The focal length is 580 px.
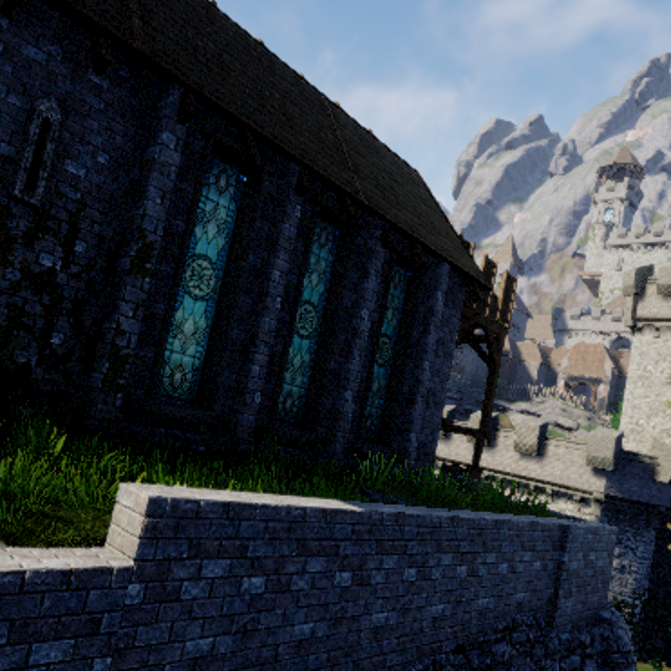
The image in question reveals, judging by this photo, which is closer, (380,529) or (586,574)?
(380,529)

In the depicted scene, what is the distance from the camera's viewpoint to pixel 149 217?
9.24 meters

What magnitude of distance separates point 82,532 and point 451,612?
240 inches

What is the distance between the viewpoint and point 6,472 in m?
5.37

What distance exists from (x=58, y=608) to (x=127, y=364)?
5275 millimetres

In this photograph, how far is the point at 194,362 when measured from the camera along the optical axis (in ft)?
34.9

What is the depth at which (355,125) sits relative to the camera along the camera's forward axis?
52.6 ft

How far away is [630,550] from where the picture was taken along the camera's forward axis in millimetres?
33740

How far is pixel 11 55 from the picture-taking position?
7882 mm

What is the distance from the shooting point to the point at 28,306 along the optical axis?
8.18 m

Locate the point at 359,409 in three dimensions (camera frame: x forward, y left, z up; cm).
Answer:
(1417, -48, -181)

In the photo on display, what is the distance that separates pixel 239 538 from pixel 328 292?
8383 mm

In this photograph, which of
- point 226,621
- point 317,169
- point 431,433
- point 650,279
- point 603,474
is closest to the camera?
point 226,621

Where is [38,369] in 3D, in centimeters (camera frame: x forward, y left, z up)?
(834, 457, -53)

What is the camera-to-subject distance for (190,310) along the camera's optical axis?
10.5m

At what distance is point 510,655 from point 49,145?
11361 mm

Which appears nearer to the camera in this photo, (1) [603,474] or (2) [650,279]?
(1) [603,474]

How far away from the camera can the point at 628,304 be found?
42712mm

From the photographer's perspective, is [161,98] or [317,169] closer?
[161,98]

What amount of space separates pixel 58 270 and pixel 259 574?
5.62 metres

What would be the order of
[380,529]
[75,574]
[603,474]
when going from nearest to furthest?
1. [75,574]
2. [380,529]
3. [603,474]

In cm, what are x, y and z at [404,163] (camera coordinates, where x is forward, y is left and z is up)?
(1794, -192, 512)

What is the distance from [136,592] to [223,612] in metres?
1.09
